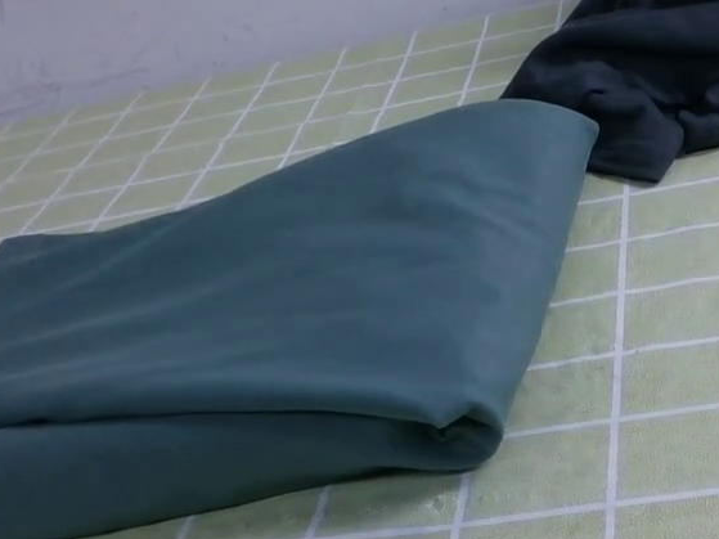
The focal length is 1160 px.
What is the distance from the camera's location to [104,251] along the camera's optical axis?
0.529 m

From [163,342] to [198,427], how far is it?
0.060m

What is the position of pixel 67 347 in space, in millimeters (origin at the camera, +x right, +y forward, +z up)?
(-104, 448, -29)

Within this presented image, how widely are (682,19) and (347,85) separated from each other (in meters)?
0.248

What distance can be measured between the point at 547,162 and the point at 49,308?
0.208 metres

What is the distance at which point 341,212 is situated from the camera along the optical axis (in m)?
0.469

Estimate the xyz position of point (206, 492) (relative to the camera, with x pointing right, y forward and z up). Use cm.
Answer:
(-4.8, 38.4, -7.1)

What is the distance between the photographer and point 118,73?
848 mm

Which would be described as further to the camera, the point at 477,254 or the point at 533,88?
the point at 533,88

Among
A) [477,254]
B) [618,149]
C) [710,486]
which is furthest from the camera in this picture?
[618,149]

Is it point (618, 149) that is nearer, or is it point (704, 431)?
point (704, 431)

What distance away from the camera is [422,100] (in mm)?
674

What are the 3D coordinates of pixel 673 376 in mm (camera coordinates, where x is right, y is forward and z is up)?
(106, 386, -36)

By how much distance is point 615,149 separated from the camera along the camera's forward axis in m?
0.526

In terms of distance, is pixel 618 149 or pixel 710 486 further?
pixel 618 149

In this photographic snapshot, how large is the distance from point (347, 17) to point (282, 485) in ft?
1.554

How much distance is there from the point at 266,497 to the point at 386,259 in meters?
0.094

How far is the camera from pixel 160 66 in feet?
2.754

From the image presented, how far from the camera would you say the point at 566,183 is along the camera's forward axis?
1.567 feet

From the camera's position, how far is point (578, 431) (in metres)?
0.378

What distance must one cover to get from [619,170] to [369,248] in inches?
5.84

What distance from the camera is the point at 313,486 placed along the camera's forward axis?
0.392 metres

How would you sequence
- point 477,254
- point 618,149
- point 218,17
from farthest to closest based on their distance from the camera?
point 218,17
point 618,149
point 477,254
